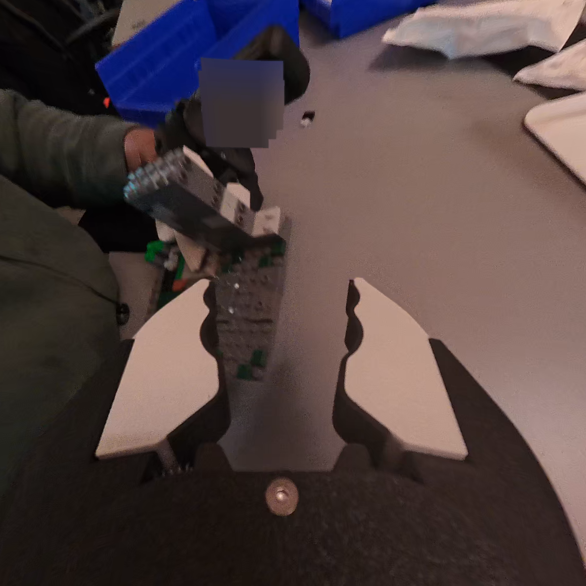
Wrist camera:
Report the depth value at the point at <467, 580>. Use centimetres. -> 4 cm
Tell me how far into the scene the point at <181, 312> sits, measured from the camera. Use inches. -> 4 in
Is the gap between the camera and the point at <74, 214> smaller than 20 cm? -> no
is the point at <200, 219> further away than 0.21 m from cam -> no
